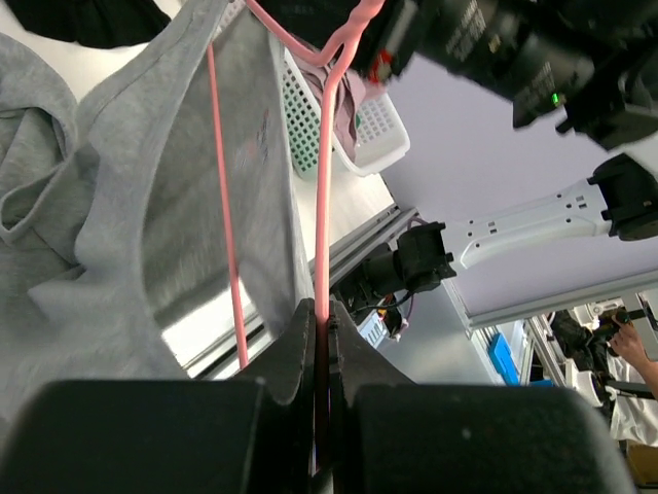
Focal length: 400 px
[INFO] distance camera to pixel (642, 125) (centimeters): 26.5
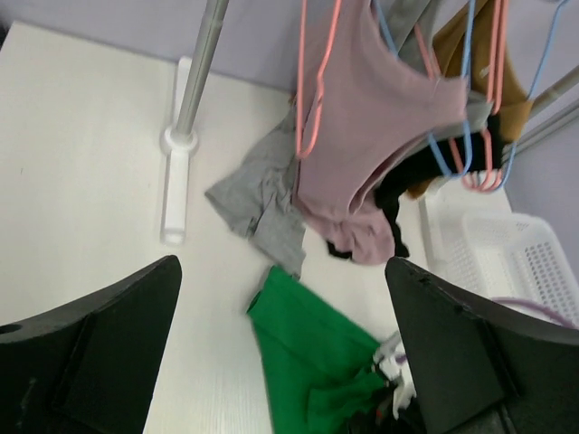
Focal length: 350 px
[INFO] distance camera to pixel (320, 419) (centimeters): 48.3
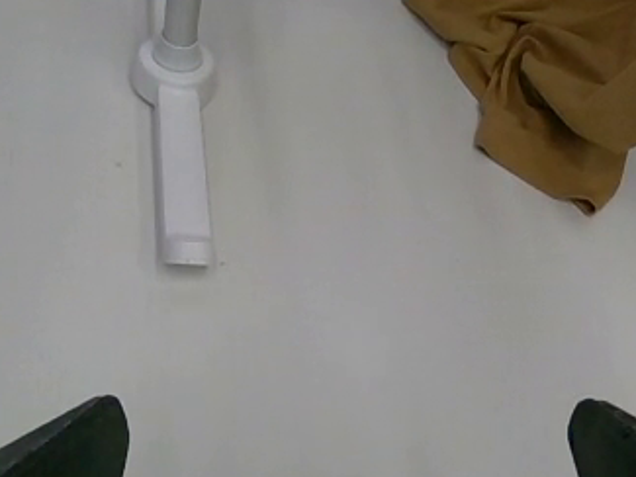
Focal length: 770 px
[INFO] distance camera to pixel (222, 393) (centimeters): 44.5
